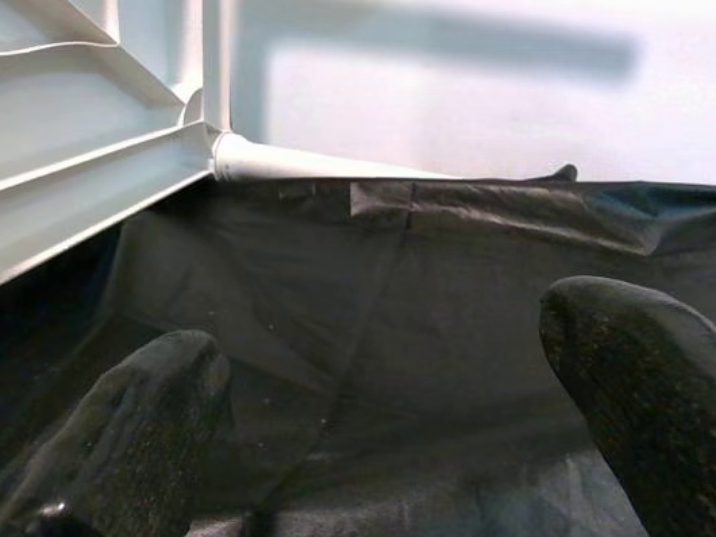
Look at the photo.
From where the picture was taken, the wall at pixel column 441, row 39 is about 60.0 cm away.
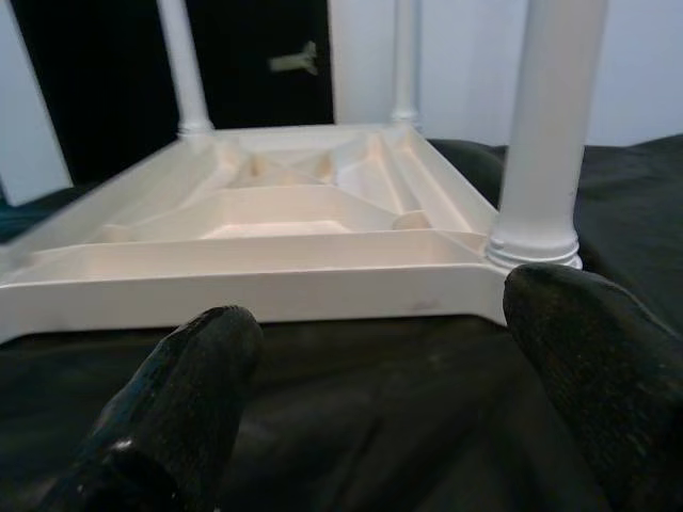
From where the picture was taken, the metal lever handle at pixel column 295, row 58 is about 88.7 cm away.
